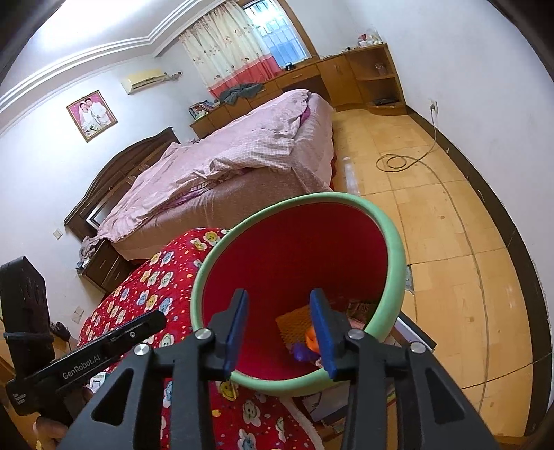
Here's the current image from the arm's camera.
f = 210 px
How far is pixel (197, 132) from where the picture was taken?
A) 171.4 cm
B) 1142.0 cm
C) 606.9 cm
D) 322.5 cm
D) 322.5 cm
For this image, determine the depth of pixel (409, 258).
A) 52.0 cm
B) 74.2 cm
B) 74.2 cm
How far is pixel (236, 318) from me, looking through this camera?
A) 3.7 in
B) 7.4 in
A) 3.7 in
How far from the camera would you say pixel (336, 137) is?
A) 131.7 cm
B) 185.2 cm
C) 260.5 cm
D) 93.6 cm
B) 185.2 cm
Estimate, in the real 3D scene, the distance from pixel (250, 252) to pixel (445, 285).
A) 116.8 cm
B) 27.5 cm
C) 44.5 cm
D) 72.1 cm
D) 72.1 cm
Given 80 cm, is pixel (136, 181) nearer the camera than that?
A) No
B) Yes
A) No
